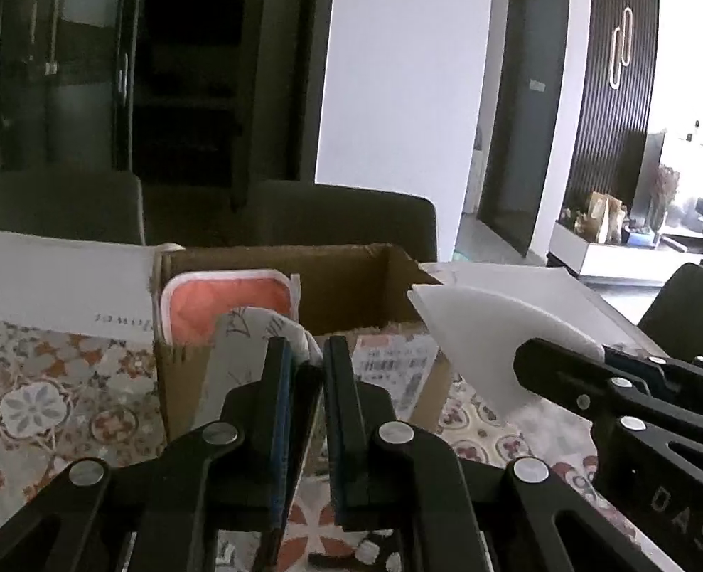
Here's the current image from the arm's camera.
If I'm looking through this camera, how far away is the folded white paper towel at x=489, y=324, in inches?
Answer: About 6.6 inches from the camera.
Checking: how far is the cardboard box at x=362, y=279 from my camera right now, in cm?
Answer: About 44.9 centimeters from the camera.
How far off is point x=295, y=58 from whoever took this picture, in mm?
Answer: Around 1487 millimeters.
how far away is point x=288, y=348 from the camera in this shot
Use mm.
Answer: It's about 112 millimeters away.
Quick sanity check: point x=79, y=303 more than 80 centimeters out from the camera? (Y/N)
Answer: N
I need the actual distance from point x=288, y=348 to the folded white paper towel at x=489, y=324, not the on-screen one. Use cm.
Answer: It comes to 8.9 centimeters.
